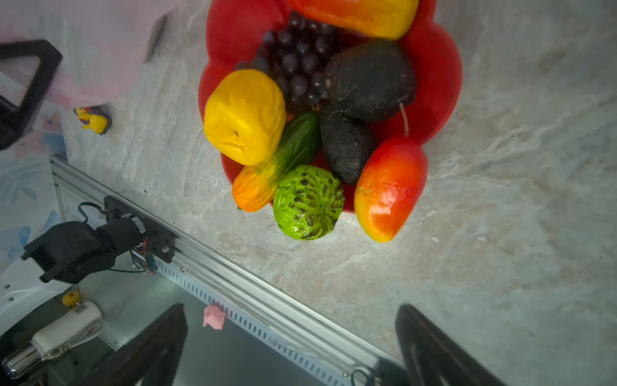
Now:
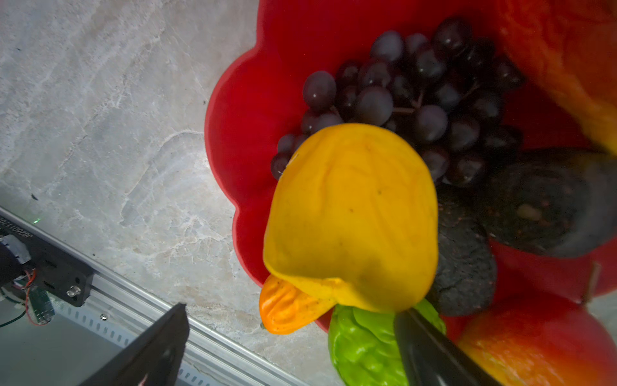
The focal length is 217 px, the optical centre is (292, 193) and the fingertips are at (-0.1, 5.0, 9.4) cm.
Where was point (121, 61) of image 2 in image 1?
[173, 99]
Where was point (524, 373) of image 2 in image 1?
[371, 185]
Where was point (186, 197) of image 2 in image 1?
[211, 166]
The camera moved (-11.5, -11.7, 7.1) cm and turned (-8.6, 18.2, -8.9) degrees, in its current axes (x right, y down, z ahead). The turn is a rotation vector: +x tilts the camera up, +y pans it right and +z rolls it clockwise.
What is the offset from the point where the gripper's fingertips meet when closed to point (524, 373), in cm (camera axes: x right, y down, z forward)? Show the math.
In image 1: (371, 185)
Lens distortion: small
Corrected for the turn = (371, 185) rotated by (8.6, -18.2, 8.9) degrees = (302, 160)
Disparity in x = 302 - 524 = -222 px
Pixels from centre = 302 - 292 = 10 px
Depth = (focal length · move right - pixels from centre · move ahead) / disparity = (217 · (-11.5) - 10 · 7.1) / (-222) = (-2495.5 - 71) / (-222) = -2566.5 / (-222) = 11.6 cm
Right of the camera ≈ 12.5 cm
Down from the camera ≈ 9.0 cm
Offset = (right, down, depth) - fingertips = (12.5, 9.0, 11.6) - (-0.1, 5.0, 9.4) = (12.6, 4.0, 2.2) cm
Would closing now pinch that exact spot? no
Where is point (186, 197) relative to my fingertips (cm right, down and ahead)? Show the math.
In image 1: (211, 166)
Lens distortion: small
Corrected for the turn = (211, 166) rotated by (8.6, -18.2, 8.9) degrees = (123, 101)
Disparity in y = 101 - 197 = -96 px
Pixels from centre = 101 - 193 = -92 px
Depth = (focal length · move down - pixels from centre · move ahead) / disparity = (217 · (-11.7) - (-92) · 7.1) / (-96) = (-2538.9 - (-653.2)) / (-96) = -1885.7 / (-96) = 19.6 cm
Right of the camera = (x - centre x) · depth / focal length = (186 - 292) · 19.6 / 217 = -9.6 cm
Down from the camera = (y - centre y) · depth / focal length = (197 - 193) · 19.6 / 217 = 0.4 cm
Offset = (right, down, depth) - fingertips = (-9.6, 0.4, 19.6) - (-0.1, 5.0, 9.4) = (-9.5, -4.6, 10.2) cm
Would closing now pinch that exact spot? no
